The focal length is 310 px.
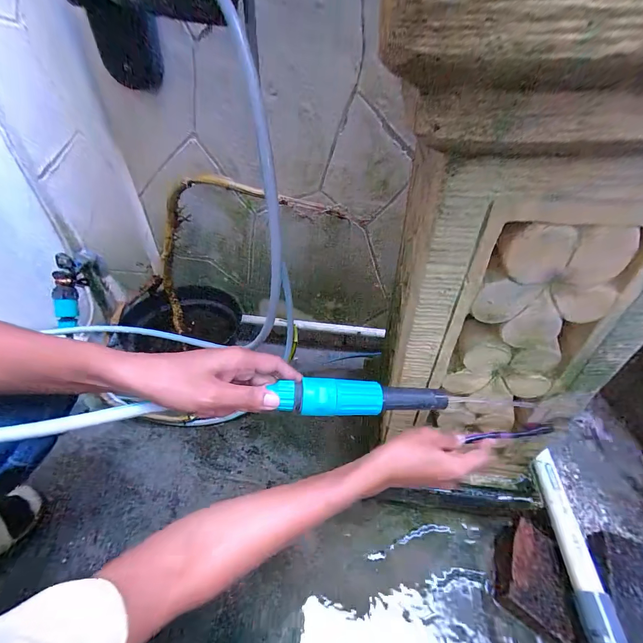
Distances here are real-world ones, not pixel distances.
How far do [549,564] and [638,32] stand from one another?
1.918 ft

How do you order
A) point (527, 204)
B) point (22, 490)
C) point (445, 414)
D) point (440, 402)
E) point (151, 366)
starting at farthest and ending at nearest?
point (22, 490) → point (445, 414) → point (440, 402) → point (151, 366) → point (527, 204)

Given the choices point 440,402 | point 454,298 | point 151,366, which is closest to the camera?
point 151,366

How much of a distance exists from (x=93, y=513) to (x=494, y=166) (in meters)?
0.707

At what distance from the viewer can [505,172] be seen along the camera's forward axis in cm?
20.1

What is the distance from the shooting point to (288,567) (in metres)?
0.454

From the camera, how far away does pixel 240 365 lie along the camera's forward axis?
0.262 metres

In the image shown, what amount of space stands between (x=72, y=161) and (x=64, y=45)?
0.612ft

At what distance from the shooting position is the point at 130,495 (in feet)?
1.720

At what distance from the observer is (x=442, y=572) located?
456 millimetres

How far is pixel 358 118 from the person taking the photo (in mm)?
470

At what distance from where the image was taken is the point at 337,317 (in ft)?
2.369

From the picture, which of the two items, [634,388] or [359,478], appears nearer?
[359,478]

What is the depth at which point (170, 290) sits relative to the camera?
0.670 meters

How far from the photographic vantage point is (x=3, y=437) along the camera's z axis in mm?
230

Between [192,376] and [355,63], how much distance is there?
0.498 metres

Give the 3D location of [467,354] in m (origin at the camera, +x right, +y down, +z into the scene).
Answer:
(0.146, 0.033, 0.315)

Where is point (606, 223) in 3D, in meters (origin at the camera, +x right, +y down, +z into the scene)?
(0.193, -0.066, 0.216)

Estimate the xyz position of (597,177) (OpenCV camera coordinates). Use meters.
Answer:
(0.170, -0.089, 0.196)

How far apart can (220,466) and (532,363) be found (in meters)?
0.515

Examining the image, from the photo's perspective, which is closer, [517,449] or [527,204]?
[527,204]

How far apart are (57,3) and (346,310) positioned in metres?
0.640

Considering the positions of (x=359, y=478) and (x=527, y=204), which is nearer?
(x=527, y=204)
